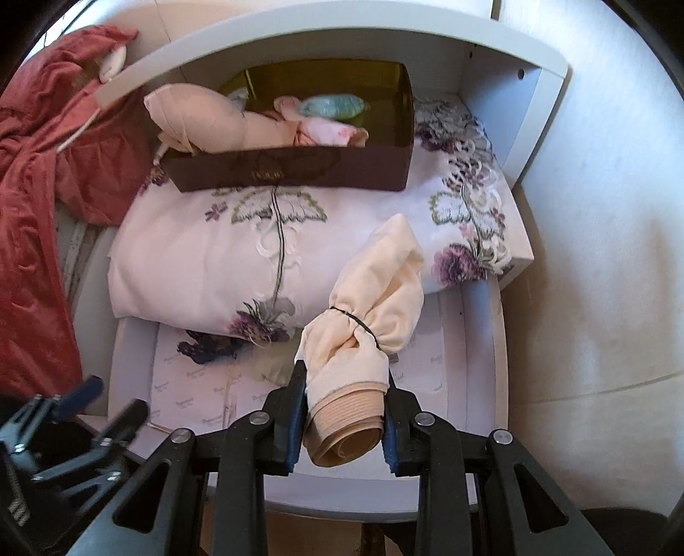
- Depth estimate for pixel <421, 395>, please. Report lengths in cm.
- 27.2 cm
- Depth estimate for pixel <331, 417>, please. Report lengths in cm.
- 8.5 cm
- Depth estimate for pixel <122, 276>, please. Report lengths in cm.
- 23.6 cm
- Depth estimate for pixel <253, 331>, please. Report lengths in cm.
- 23.0 cm
